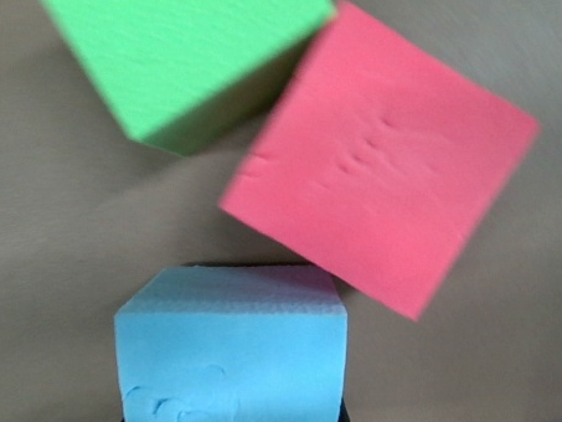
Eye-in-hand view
Measured point to point, the blue block at x=232, y=410 and pixel x=262, y=0 are 10 centimetres apart.
As the crow flies, pixel x=408, y=332 to pixel x=413, y=194 is 8 centimetres.
Relative to the camera, pixel x=546, y=346 sits at a depth of 19 centimetres.
